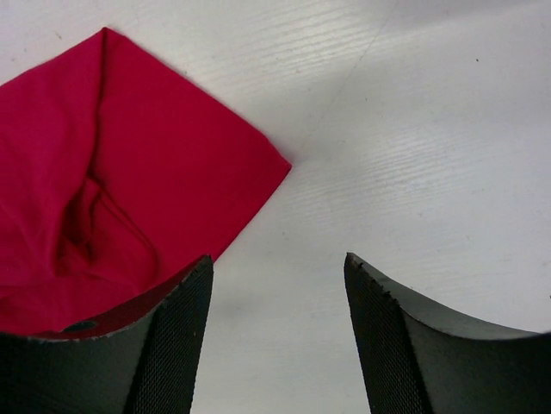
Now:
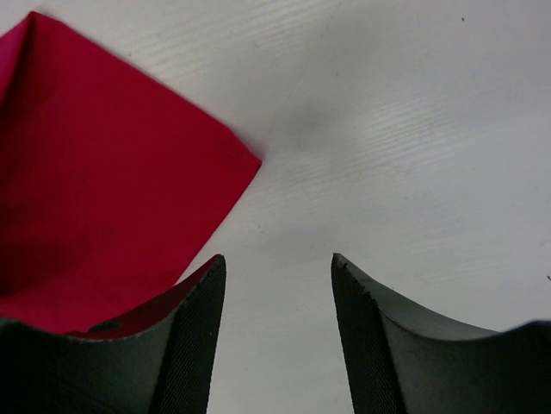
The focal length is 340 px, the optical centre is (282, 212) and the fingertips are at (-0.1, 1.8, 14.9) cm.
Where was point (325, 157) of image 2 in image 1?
[351, 172]
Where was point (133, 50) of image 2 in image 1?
[189, 68]
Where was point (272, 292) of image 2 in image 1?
[289, 298]
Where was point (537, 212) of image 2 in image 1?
[540, 233]
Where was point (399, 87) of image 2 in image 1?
[420, 114]
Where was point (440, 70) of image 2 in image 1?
[456, 101]
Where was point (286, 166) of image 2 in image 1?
[314, 178]
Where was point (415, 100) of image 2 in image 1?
[433, 126]
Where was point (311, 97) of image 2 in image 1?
[342, 118]
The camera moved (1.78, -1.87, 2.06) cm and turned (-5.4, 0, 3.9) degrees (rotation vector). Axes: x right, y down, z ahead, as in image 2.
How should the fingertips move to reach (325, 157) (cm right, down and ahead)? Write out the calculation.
Same point in image 1: (351, 172)
Lens distortion: small
Without the rotation = (351, 172) rotated by (5.4, 0, -3.9) degrees = (348, 134)
Disparity in x = 348 - 325 = 23 px
Pixels from centre = 348 - 282 = 66 px
Depth = (focal length × move right - pixels from centre × move ahead) / disparity = (340 × 1.78 - 66 × 2.06) / 23 = (605.2 - 135.96) / 23 = 469.24 / 23 = 20.4 cm
Right of the camera = (x - centre x) × depth / focal length = (325 - 282) × 20.4 / 340 = 2.6 cm
Down from the camera = (y - centre y) × depth / focal length = (157 - 212) × 20.4 / 340 = -3.3 cm
From the fingertips = (right, down, depth) - fingertips = (2.6, -3.3, 20.4) - (-0.1, 1.8, 14.9) = (2.7, -5.1, 5.5) cm
Would the fingertips close on that exact spot? no
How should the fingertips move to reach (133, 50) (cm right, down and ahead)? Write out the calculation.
Same point in image 1: (189, 68)
Lens distortion: small
Without the rotation = (189, 68) rotated by (5.4, 0, -3.9) degrees = (174, 36)
Disparity in x = 174 - 133 = 41 px
Pixels from centre = 174 - 282 = -108 px
Depth = (focal length × move right - pixels from centre × move ahead) / disparity = (340 × 1.78 - (-108) × 2.06) / 41 = (605.2 - (-222.48)) / 41 = 827.68 / 41 = 20.2 cm
Right of the camera ≈ -9.0 cm
Down from the camera ≈ -9.7 cm
From the fingertips = (right, down, depth) - fingertips = (-9.0, -9.7, 20.2) - (-0.1, 1.8, 14.9) = (-8.9, -11.5, 5.3) cm
Would the fingertips close on that exact spot? no
